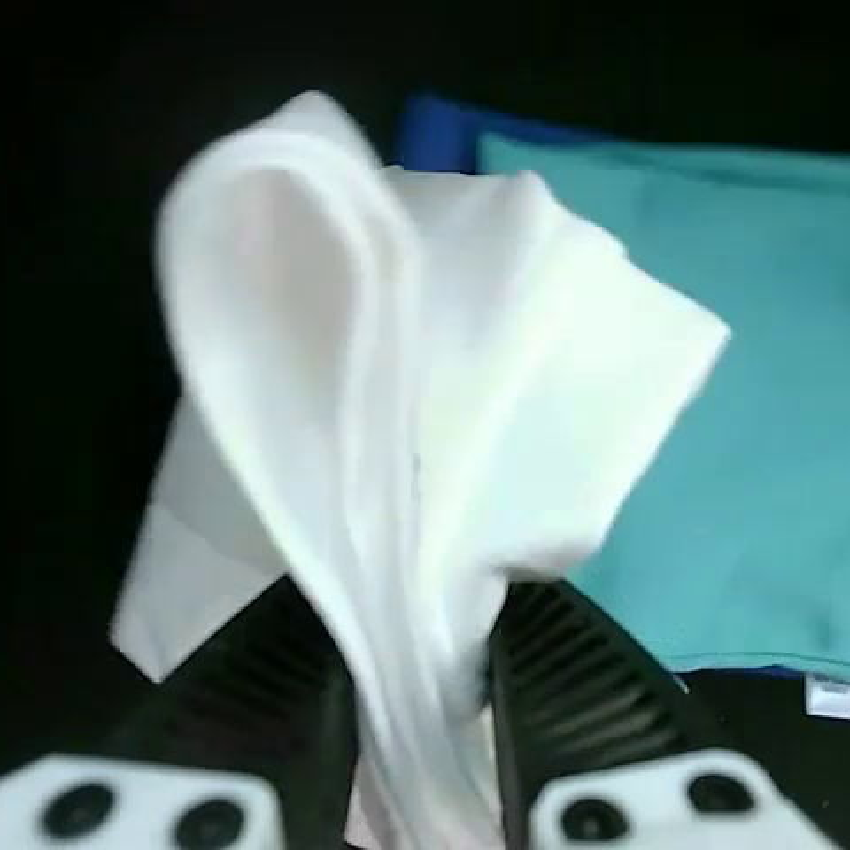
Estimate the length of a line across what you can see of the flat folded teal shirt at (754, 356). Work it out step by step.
Real span ≈ 15.6 cm
Edges: (736, 666), (766, 150)
Apparent span = sqrt((766 - 736)^2 + (666 - 150)^2) = 517 px
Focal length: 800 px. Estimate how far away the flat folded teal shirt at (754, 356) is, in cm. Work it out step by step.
Distance = focal length * real span / apparent span = 800 * 15.6 / 517 = 24.1 cm
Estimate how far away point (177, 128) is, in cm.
22.4
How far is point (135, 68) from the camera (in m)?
0.222
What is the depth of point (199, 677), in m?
0.093
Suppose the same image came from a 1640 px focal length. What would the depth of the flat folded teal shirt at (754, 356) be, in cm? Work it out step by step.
Distance = focal length * real span / apparent span = 1640 * 15.6 / 517 = 49.5 cm
